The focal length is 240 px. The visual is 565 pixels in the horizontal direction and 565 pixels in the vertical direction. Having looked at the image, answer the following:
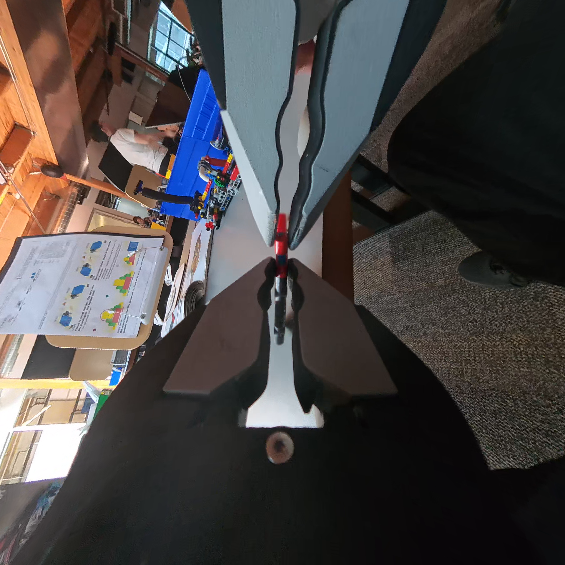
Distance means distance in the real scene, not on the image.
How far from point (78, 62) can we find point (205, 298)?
6.948m

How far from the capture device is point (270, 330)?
0.644ft

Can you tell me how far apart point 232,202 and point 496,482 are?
46.6cm

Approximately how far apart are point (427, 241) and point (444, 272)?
13.0cm

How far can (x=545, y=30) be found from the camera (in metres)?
0.167

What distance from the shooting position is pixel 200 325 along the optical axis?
8.5 cm

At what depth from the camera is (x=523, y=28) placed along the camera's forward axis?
0.594ft

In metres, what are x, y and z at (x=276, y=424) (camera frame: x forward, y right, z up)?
(0.164, -0.004, -0.099)

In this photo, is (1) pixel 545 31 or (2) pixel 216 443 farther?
(1) pixel 545 31

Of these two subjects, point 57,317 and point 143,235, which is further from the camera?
point 143,235

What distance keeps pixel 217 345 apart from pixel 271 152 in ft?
0.262

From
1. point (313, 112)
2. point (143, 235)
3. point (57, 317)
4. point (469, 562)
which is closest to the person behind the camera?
point (469, 562)

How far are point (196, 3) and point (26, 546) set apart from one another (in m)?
0.140

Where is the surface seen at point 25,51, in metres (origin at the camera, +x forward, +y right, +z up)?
(3.477, -3.774, 3.394)

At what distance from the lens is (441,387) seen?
0.066 m

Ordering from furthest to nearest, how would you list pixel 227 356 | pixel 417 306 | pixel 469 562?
pixel 417 306
pixel 227 356
pixel 469 562

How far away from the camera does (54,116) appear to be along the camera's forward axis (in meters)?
4.588

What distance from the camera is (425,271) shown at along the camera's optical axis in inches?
31.39

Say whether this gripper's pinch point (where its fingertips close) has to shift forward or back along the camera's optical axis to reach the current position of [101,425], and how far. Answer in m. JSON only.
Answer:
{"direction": "back", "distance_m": 0.095}

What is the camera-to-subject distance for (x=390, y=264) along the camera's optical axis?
0.915m

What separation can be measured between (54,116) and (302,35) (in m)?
7.033

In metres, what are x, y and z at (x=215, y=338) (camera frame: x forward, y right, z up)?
(0.080, -0.023, -0.019)

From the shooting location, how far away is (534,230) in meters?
0.306

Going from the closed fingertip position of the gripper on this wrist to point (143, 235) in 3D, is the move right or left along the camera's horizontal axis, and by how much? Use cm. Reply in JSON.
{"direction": "left", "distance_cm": 39.6}

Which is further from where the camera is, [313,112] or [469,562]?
[313,112]

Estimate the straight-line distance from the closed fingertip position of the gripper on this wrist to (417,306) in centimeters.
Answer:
78.7

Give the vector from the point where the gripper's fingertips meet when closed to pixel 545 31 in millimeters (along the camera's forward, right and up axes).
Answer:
(15, 185, 162)
